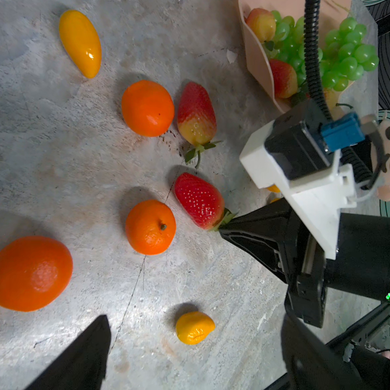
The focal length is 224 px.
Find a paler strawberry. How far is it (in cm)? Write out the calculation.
Position in the image: (195, 113)
Opposite edges: (178, 128), (215, 120)
Size in the image = √((215 − 178)² + (128 − 120)²) = 38 px
Physical size ≈ 3.6 cm
Distance from the camera = focal length × physical size / size in the image = 224 × 3.6 / 38 = 21.2 cm
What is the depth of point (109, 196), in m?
0.183
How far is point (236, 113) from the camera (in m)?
0.273
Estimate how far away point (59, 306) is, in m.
0.161
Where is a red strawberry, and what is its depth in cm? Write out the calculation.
Position in the image: (199, 201)
Opposite edges: (182, 173), (219, 225)
Size in the image = √((219 − 182)² + (225 − 173)²) = 64 px
Physical size ≈ 6.1 cm
Distance from the camera = focal length × physical size / size in the image = 224 × 6.1 / 64 = 21.3 cm
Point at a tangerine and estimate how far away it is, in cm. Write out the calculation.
Position in the image: (148, 108)
Opposite edges: (123, 119), (171, 98)
Size in the image = √((171 − 123)² + (119 − 98)²) = 52 px
Physical size ≈ 4.1 cm
Distance from the camera = focal length × physical size / size in the image = 224 × 4.1 / 52 = 17.7 cm
